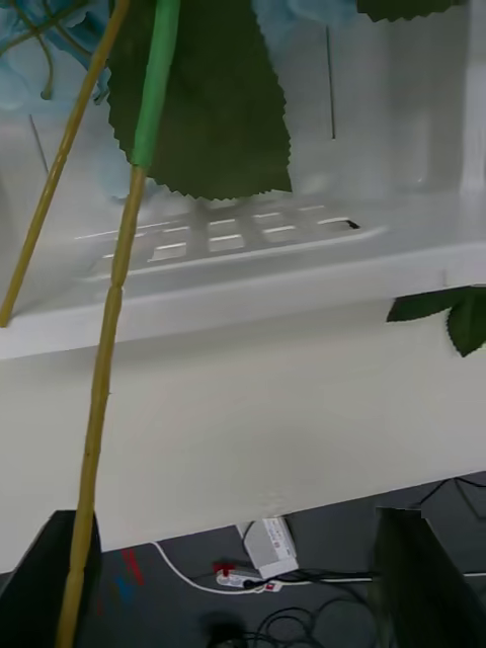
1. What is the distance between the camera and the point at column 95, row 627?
55.7 inches.
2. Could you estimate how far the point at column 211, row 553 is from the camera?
52.3 inches.
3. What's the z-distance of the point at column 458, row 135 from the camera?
8.3 inches.
